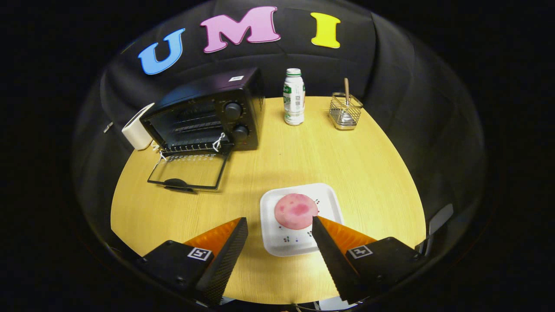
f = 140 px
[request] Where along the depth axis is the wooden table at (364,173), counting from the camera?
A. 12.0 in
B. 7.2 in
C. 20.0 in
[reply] A
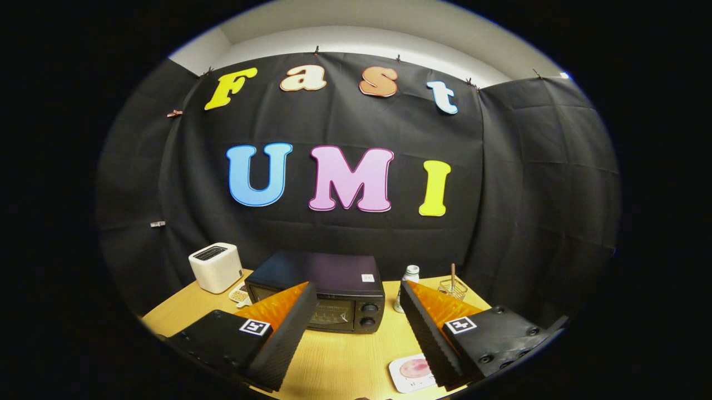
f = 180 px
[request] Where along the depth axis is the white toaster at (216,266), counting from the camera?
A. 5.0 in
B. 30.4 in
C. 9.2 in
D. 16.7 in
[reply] D
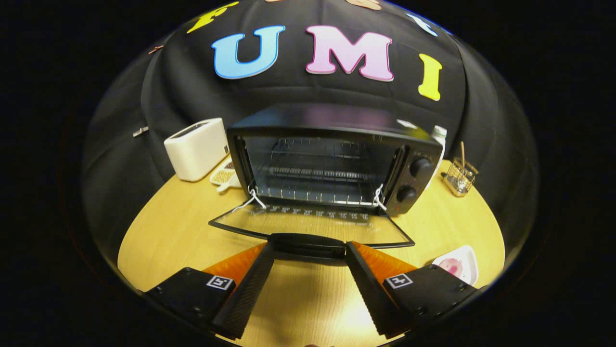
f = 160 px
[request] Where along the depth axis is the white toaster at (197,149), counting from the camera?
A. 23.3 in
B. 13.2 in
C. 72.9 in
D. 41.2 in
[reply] B
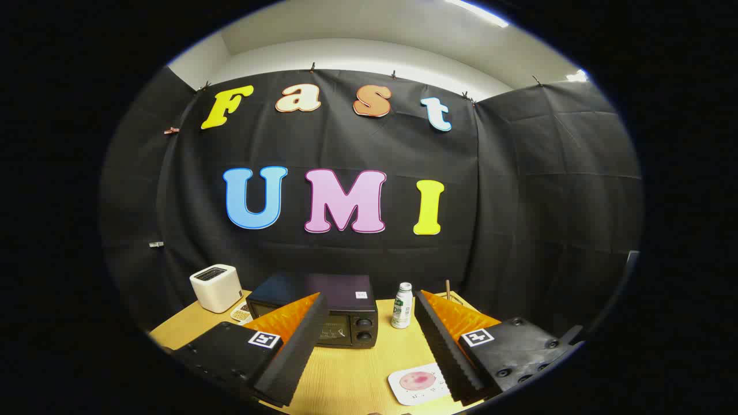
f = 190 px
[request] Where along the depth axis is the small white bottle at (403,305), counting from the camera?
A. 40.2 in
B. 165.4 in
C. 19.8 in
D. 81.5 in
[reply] C
